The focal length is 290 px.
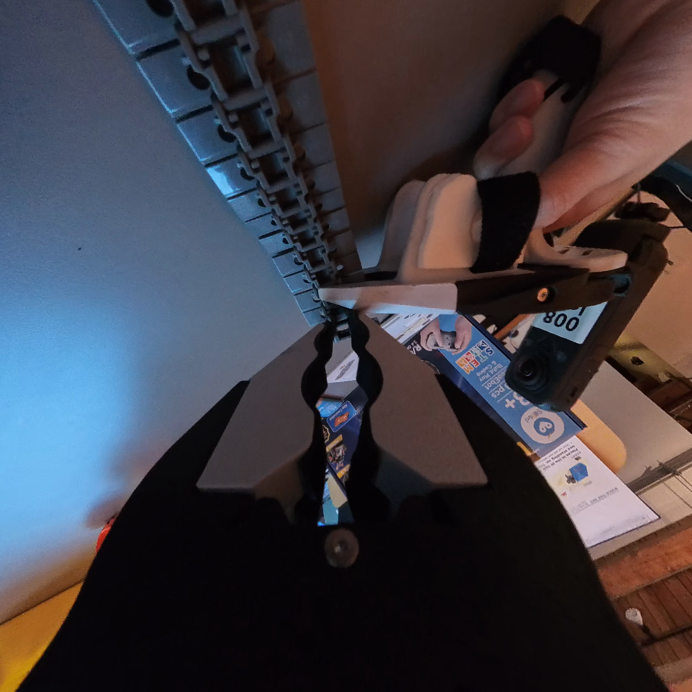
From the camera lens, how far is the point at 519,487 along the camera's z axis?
63mm

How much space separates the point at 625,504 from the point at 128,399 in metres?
0.674

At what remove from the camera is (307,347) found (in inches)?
4.32

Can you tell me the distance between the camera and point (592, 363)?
17.9 centimetres

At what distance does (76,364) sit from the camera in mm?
115

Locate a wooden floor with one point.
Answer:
[655,599]

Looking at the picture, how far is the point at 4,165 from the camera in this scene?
0.213 ft

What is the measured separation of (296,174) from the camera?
0.308 feet

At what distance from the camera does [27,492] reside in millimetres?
158

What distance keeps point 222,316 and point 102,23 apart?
10.2 centimetres

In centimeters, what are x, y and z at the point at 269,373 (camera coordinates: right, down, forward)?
(-2.5, 0.9, 9.7)

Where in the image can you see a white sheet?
[591, 487]

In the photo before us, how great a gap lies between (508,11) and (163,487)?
197 mm

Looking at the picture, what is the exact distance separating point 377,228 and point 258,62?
10.9 cm

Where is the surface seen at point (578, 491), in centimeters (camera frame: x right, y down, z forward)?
(37.1, 23.2, 46.4)

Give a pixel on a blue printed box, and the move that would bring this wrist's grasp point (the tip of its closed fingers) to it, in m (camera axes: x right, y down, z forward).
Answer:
(487, 374), offset (0.194, 0.052, 0.242)

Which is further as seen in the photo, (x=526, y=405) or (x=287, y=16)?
(x=526, y=405)

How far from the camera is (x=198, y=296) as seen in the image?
0.418 ft

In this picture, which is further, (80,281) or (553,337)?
(553,337)

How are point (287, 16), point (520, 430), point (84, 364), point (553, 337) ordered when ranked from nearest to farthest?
point (287, 16), point (84, 364), point (553, 337), point (520, 430)
